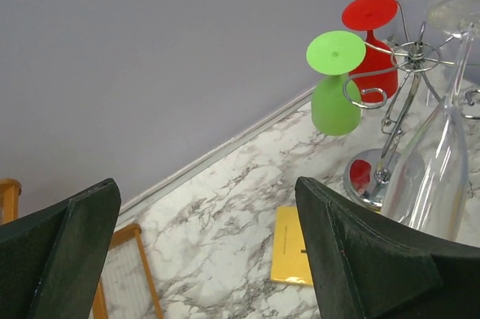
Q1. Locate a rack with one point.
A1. column 415, row 55

